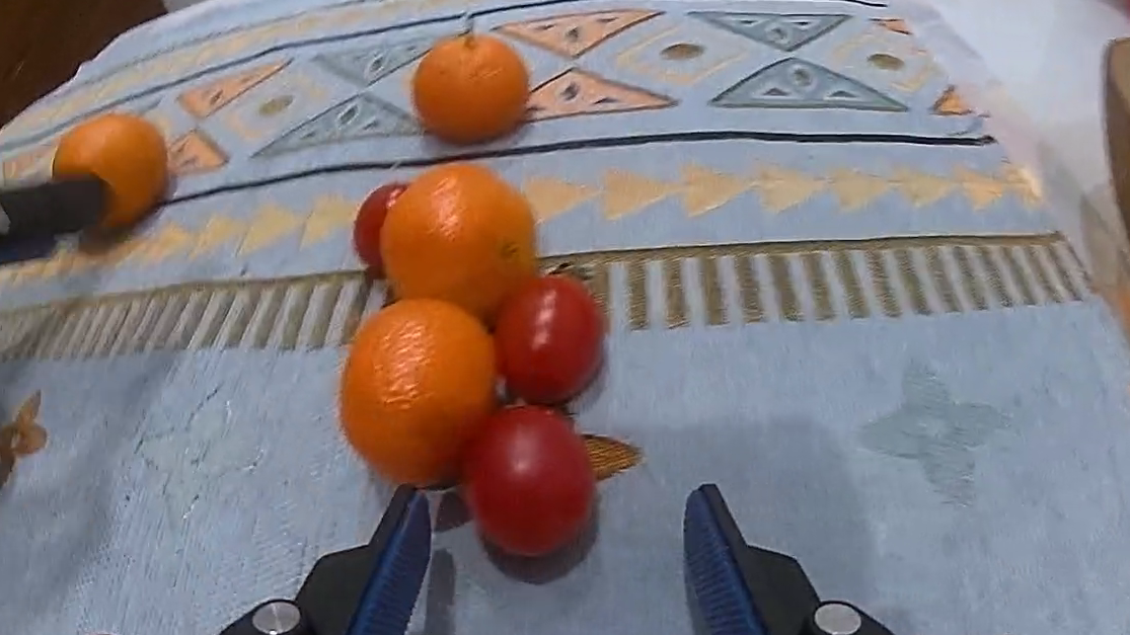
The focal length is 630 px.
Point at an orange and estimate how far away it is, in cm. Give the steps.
Pixel: (421, 368)
Opposite edges: (370, 465), (461, 308)
Size in pixels = √((461 - 370)² + (465 - 308)²) = 181 px
Physical size ≈ 3.9 cm
Distance from the camera = focal length × physical size / size in pixels = 630 × 3.9 / 181 = 13.6 cm
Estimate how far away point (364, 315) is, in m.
0.185
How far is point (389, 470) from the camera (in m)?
0.128
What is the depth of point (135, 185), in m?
0.226
